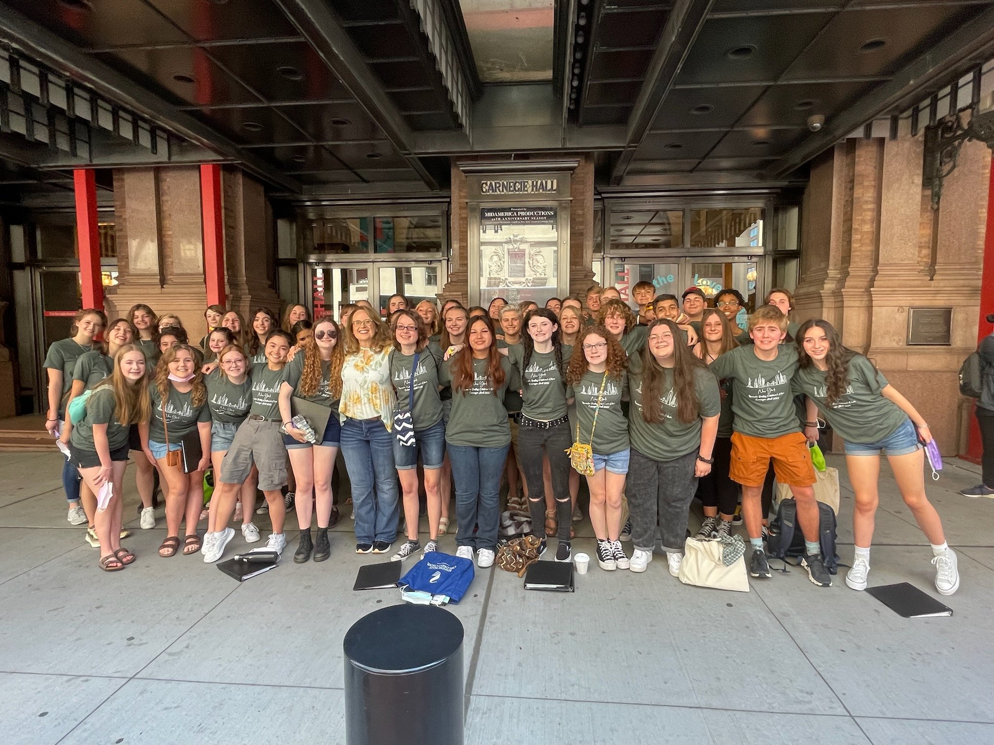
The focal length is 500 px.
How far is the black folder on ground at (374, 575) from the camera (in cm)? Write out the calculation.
Endpoints: (356, 577), (400, 574)
Physical size ≈ 31.6 cm
Apparent size = sqrt((400 - 356)^2 + (577 - 574)^2) = 44 px
Distance from the camera = focal length * physical size / apparent size = 500 * 31.6 / 44 = 359.1 cm
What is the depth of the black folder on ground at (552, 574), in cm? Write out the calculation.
Endpoints: (525, 574), (573, 577)
Physical size ≈ 33.9 cm
Apparent size = sqrt((573 - 525)^2 + (577 - 574)^2) = 48 px
Distance from the camera = focal length * physical size / apparent size = 500 * 33.9 / 48 = 353.1 cm
